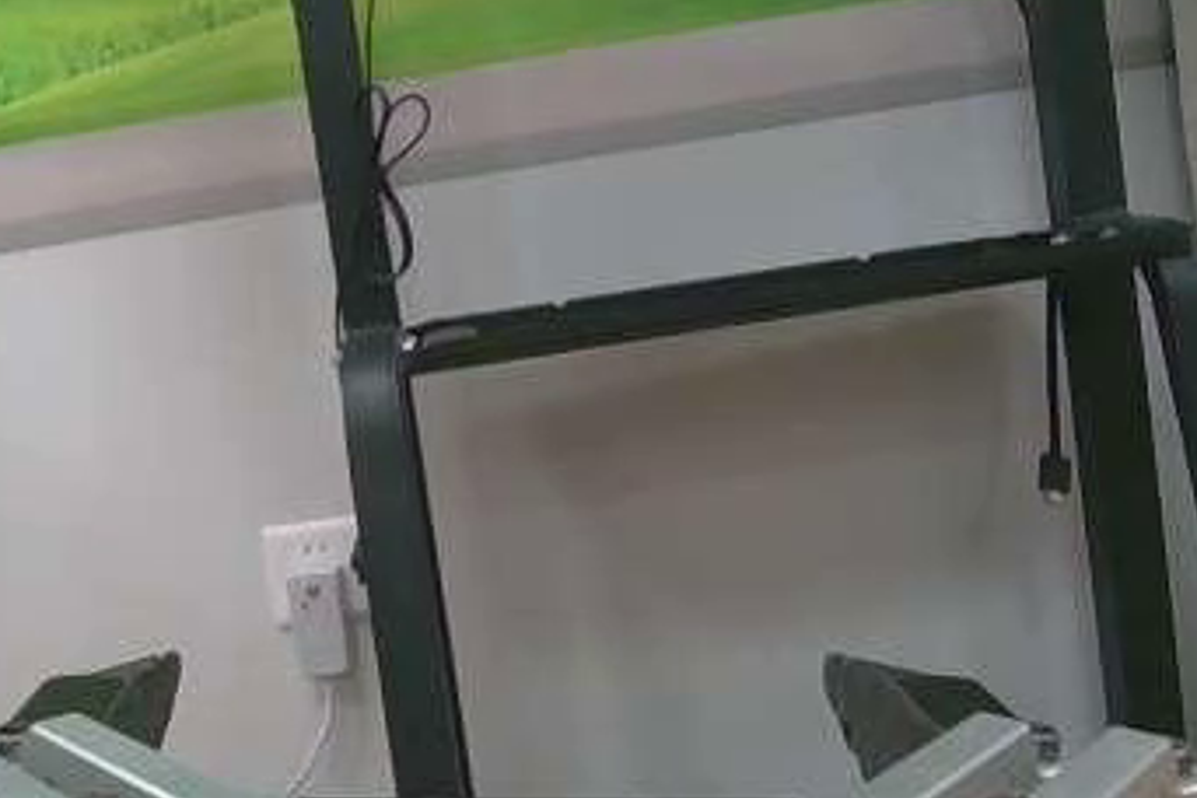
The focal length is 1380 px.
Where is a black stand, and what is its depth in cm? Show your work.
Position in the image: (1104, 250)
Opposite edges: (341, 353), (1186, 230)
Size in the image = sqrt((1186 - 341)^2 + (353 - 230)^2) = 854 px
Real size ≈ 53.0 cm
Distance from the camera = focal length * real size / size in the image = 1380 * 53.0 / 854 = 85.6 cm
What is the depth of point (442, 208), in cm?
111.3
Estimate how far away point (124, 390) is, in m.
1.137
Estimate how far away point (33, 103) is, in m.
1.117
